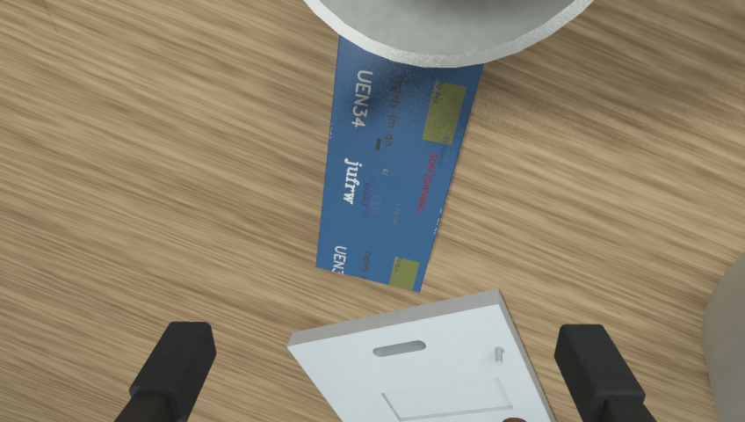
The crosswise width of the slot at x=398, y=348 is 0.9 cm.
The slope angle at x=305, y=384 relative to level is 0 degrees.
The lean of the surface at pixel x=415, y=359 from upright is 90 degrees.
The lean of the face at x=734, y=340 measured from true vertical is 10 degrees.
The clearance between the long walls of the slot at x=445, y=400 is 3.4 cm.
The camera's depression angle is 55 degrees.
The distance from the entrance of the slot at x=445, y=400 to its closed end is 0.3 cm.
